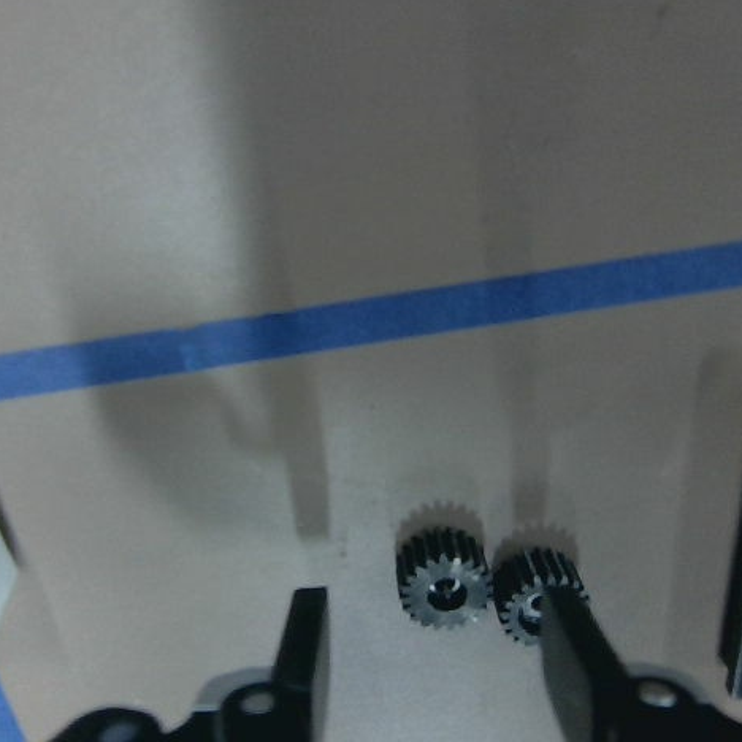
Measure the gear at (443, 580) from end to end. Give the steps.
Actual size: about 2.4 cm
Edge pixels: (443, 528), (443, 627)
Size in the image = 627 - 528 = 99 px
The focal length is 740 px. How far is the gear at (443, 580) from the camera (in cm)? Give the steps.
Distance from the camera = focal length * actual size / size in the image = 740 * 2.4 / 99 = 17.9 cm
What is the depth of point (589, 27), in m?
0.13
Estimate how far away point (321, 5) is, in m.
0.13
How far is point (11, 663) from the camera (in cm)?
18.1
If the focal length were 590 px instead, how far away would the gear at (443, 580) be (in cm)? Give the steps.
Distance from the camera = focal length * actual size / size in the image = 590 * 2.4 / 99 = 14.3 cm
